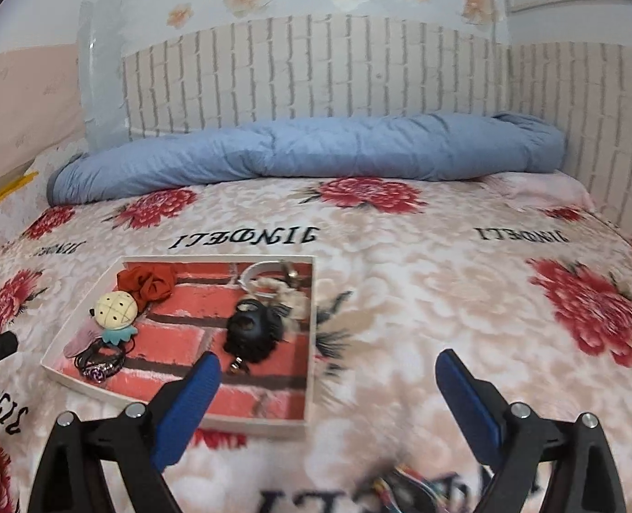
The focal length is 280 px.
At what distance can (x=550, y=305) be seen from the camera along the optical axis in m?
0.305

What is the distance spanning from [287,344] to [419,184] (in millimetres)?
637

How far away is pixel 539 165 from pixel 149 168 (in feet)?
4.107

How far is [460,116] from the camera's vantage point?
780mm

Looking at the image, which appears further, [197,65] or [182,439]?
[197,65]

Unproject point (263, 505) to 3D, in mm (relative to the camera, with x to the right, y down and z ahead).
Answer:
(-42, 185, 147)

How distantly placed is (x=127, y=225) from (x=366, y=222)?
22.26 inches

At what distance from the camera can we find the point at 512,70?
866 millimetres

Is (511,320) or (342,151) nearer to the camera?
(511,320)

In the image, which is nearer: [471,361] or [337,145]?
[471,361]

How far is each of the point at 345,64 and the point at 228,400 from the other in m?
1.208

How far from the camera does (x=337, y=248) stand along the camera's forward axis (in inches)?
18.06

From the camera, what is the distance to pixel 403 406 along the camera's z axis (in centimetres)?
22.1

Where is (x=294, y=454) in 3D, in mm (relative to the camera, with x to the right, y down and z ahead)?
(-19, 160, 189)

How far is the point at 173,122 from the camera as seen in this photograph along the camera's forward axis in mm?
1080

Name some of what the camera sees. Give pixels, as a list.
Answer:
- multicoloured woven bracelet (411, 491)

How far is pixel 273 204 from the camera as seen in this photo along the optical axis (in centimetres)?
62.4

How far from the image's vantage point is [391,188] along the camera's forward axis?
703 millimetres
